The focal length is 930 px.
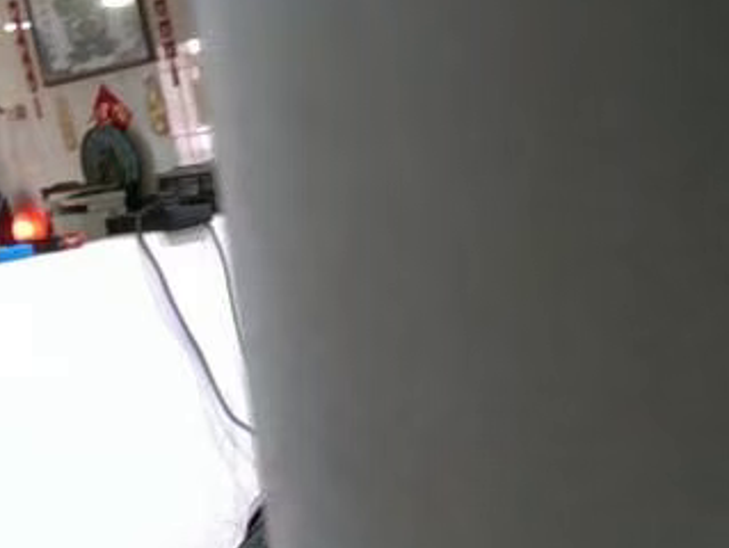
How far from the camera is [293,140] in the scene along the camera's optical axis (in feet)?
0.158

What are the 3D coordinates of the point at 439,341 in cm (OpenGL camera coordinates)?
(0.4, -0.3, -4.7)

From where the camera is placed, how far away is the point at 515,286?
0.148ft

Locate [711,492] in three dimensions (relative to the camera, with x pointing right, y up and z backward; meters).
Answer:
(0.018, -0.011, -0.046)

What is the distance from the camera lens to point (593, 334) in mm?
45

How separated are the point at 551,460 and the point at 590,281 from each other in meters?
0.010

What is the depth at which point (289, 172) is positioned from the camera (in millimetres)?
49

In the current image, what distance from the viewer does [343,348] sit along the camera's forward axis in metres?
0.050

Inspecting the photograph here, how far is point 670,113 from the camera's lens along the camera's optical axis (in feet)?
0.136

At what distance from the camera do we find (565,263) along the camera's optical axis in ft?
0.145

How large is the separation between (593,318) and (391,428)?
13 mm

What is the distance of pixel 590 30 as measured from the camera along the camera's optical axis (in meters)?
0.041

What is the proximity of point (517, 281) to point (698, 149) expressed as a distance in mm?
11

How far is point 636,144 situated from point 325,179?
0.016 meters

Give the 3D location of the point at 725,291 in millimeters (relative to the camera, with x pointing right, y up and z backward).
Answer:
(17, -1, -43)

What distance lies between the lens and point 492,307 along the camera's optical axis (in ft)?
0.150
